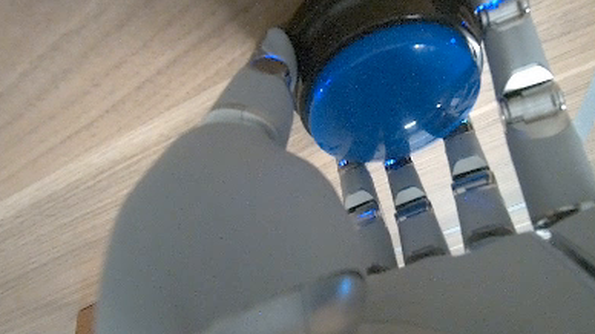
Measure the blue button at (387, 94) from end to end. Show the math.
Physical size: about 6.3 cm
Edge pixels: (312, 132), (471, 53)
Size in the image = sqrt((471 - 312)^2 + (132 - 53)^2) = 178 px
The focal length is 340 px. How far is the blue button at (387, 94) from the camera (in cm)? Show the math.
Depth = focal length * physical size / size in the image = 340 * 6.3 / 178 = 12.0 cm
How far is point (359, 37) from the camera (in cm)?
11.1
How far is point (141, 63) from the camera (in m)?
0.14
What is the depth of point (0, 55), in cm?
12.0
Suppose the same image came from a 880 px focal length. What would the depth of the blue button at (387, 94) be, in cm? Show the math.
Depth = focal length * physical size / size in the image = 880 * 6.3 / 178 = 31.1 cm
